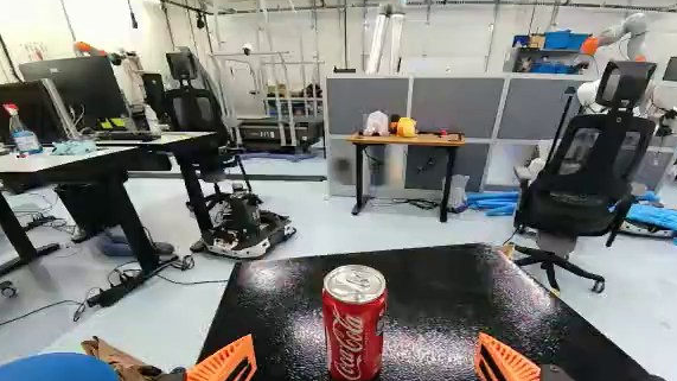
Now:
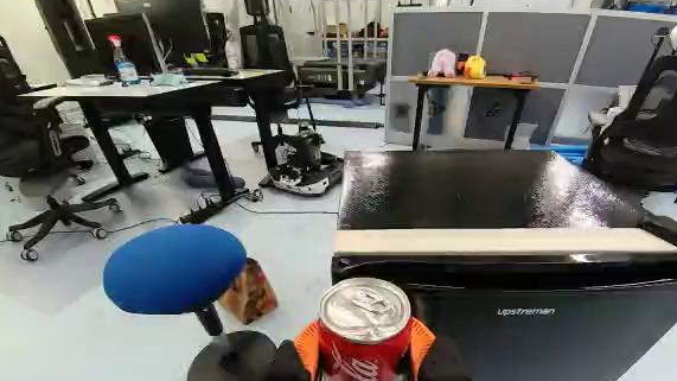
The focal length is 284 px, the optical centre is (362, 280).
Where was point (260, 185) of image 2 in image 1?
[191, 250]
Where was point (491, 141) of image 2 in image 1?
[431, 191]
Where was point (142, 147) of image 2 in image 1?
[57, 214]
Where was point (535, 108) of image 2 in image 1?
[465, 161]
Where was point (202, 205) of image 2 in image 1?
[115, 283]
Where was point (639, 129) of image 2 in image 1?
[563, 183]
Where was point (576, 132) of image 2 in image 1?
[505, 180]
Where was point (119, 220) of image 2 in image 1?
[14, 306]
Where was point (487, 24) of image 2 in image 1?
[414, 88]
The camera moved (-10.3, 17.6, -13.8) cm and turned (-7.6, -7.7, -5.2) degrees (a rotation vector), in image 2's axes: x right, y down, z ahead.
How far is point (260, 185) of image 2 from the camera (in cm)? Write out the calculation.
In image 1: (191, 250)
Lens distortion: small
Without the rotation = (191, 250) rotated by (7.6, 7.7, 5.2) degrees = (241, 201)
Disparity in x = 241 - 260 = -19 px
Pixels from centre = 241 - 362 = -121 px
Depth = (focal length * move right - pixels from centre * move ahead) / disparity = (284 * (-10.3) - (-121) * (-13.8)) / (-19) = (-2925.2 - 1669.8) / (-19) = -4595 / (-19) = 241.8 cm
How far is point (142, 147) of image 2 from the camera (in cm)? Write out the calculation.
In image 1: (57, 214)
Lens distortion: too large to triangulate
Estimated depth ≈ 344.5 cm
